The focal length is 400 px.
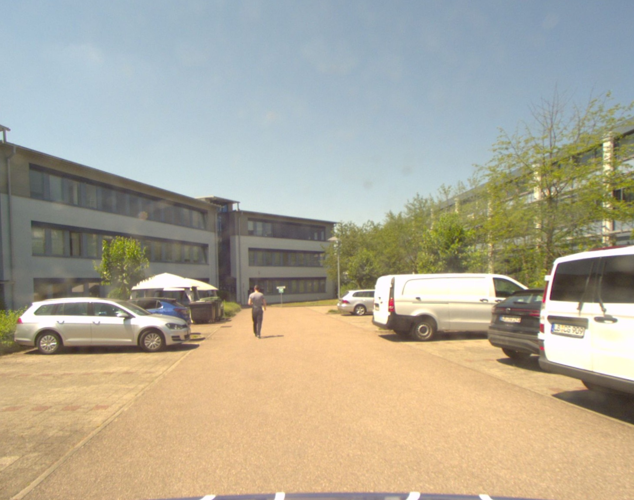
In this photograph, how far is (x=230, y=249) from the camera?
136 ft

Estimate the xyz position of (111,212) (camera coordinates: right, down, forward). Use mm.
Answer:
(-14224, -2623, 26697)

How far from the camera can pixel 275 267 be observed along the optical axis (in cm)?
4460

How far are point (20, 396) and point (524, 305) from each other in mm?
8985

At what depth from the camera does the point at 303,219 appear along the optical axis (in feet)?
158

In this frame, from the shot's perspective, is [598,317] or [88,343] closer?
[598,317]

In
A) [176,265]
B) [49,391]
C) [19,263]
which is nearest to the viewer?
[49,391]

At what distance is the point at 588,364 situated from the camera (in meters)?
4.59

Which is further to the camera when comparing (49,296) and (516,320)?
(49,296)

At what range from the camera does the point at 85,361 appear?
934 cm

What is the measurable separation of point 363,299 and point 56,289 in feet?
61.7

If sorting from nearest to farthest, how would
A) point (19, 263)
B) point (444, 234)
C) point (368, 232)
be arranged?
1. point (444, 234)
2. point (19, 263)
3. point (368, 232)

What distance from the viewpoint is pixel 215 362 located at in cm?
907

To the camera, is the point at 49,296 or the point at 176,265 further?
the point at 176,265

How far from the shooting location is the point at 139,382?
710 centimetres

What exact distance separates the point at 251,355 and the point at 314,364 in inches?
80.2

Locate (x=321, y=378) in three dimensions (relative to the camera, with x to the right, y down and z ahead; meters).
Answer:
(0.07, 2.39, 7.18)

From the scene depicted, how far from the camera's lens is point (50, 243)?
2205 centimetres

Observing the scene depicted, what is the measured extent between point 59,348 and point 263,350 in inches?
210

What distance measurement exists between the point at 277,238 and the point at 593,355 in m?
41.3

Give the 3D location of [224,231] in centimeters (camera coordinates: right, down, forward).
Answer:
(-981, -191, 4126)

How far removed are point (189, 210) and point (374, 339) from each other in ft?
88.1

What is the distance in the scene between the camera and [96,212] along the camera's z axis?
25.2 meters
